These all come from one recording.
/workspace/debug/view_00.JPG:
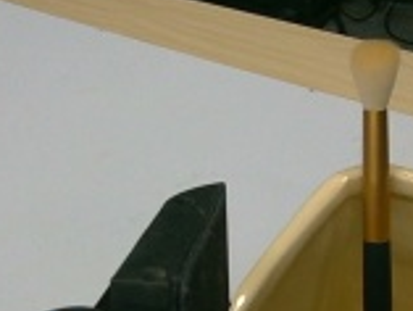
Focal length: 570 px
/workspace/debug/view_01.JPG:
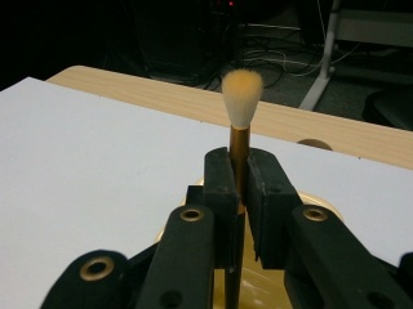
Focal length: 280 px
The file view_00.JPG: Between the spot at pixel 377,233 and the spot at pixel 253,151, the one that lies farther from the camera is the spot at pixel 253,151.
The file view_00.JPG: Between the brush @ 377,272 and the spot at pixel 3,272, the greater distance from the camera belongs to the spot at pixel 3,272.
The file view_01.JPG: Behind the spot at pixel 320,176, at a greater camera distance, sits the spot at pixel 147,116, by 12.3cm.
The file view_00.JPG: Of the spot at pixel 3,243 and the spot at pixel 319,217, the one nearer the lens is the spot at pixel 319,217.
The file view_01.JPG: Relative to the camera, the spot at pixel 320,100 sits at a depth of 148.8cm.
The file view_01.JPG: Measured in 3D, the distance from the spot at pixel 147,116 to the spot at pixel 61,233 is 19.7cm.
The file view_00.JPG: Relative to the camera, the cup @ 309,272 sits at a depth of 14.9cm.
